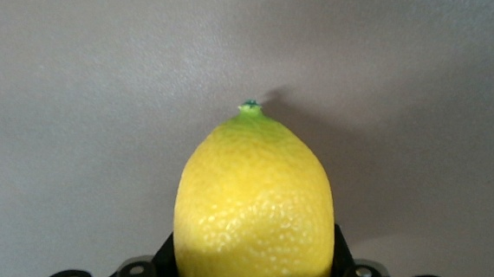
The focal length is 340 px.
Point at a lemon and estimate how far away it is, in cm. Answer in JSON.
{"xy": [253, 217], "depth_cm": 10.4}
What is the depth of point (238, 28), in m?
0.147
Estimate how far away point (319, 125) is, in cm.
15.5
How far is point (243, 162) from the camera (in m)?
0.111
